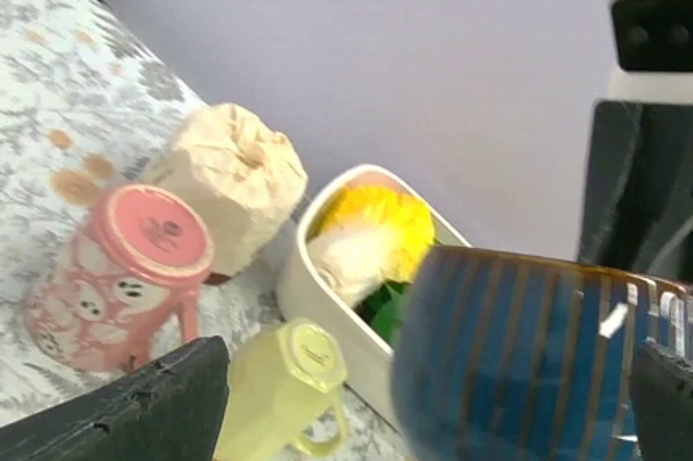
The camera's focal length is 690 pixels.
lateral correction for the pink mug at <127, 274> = 18.8cm to the left
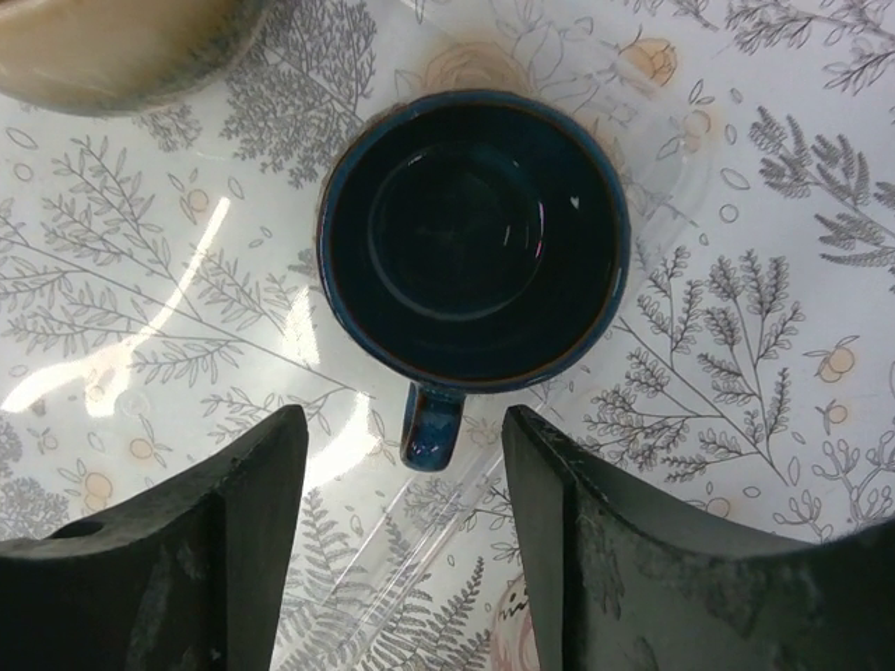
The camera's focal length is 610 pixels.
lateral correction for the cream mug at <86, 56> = 6.9cm to the left
